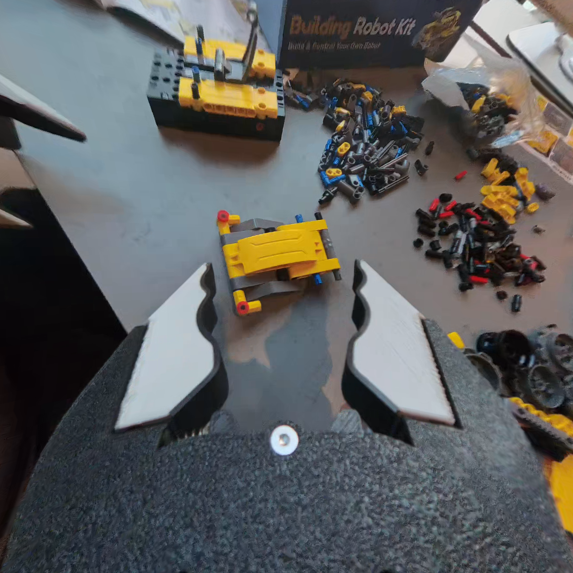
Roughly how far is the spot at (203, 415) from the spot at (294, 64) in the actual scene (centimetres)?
32 centimetres

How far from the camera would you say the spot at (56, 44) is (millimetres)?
206 millimetres

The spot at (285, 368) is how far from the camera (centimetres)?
16 centimetres

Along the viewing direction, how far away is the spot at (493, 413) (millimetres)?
61 millimetres

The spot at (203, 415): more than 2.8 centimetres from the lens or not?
yep

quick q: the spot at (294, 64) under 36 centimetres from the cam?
yep

